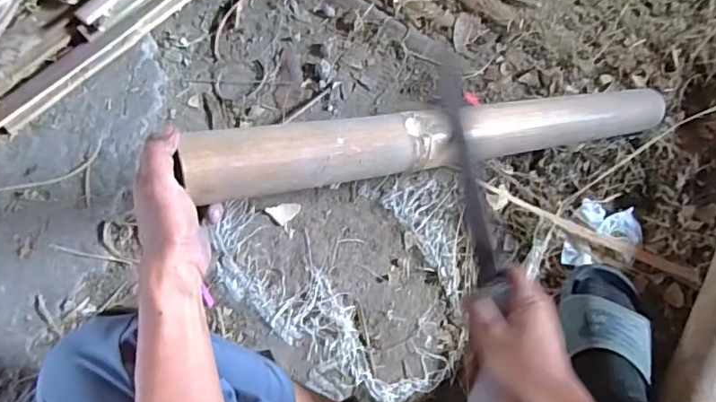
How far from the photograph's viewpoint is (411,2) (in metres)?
0.865

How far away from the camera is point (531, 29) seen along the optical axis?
0.849 meters

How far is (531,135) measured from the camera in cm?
61.4

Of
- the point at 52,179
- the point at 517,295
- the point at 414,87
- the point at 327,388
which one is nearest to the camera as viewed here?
the point at 517,295

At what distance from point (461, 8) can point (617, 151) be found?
0.348 m

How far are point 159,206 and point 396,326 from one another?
383 millimetres

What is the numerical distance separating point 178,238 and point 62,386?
16.3cm

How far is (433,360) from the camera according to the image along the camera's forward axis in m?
0.673

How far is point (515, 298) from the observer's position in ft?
1.519

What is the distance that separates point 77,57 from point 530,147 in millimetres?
665

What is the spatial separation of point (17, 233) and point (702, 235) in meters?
0.942

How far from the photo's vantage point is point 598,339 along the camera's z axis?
605 millimetres

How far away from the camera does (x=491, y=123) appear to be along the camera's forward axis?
0.571m

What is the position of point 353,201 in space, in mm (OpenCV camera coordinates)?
(-6, 1, 757)

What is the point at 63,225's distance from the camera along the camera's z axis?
695 millimetres

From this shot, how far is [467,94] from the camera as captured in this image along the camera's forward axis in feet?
2.669

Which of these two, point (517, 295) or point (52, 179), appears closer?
point (517, 295)

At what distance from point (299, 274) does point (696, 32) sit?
736 millimetres

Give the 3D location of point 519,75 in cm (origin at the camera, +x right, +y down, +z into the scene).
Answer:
(26.4, -20.5, 83.1)

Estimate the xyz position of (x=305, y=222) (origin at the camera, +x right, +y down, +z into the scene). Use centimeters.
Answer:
(-7.6, 3.2, 73.6)

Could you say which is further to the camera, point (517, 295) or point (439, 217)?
point (439, 217)

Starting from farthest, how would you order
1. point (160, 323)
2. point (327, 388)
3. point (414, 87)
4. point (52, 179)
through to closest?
point (414, 87) → point (52, 179) → point (327, 388) → point (160, 323)
